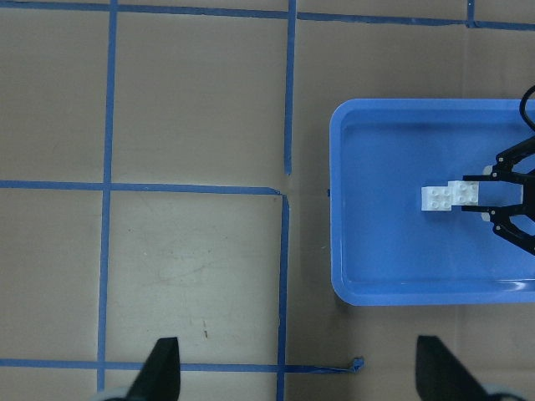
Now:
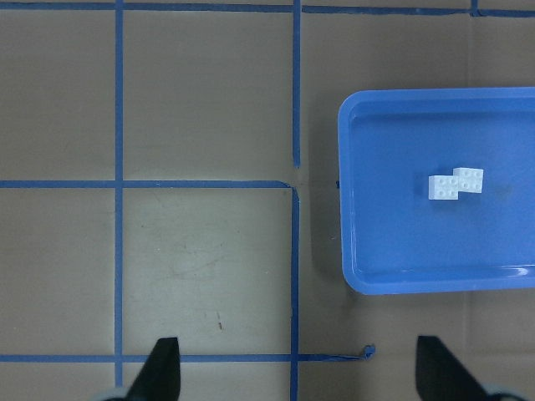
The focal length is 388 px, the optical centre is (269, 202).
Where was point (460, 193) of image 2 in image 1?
[455, 206]
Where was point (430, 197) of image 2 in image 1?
[422, 208]
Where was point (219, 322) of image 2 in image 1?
[205, 330]
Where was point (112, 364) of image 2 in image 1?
[94, 371]
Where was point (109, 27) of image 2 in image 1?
[102, 29]
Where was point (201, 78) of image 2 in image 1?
[194, 82]
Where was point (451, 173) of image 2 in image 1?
[445, 184]
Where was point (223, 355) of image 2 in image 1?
[208, 364]
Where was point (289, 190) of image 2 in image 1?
[280, 197]
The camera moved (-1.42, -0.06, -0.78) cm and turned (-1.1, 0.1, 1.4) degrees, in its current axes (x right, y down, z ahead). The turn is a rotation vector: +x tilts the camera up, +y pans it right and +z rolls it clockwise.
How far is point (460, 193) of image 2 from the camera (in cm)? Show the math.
In image 1: (455, 206)
Lens distortion: small
Corrected for the turn = (455, 206) rotated by (1.1, -0.1, -1.4) degrees = (454, 194)
Parallax in x = 454 - 460 = -6 px, too small to triangulate
Depth ≈ 53.7 cm
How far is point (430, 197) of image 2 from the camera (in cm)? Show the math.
In image 1: (422, 208)
Lens distortion: small
Corrected for the turn = (422, 208) rotated by (1.1, -0.1, -1.4) degrees = (421, 197)
Parallax in x = 421 - 430 = -9 px, too small to triangulate
Depth ≈ 52.9 cm
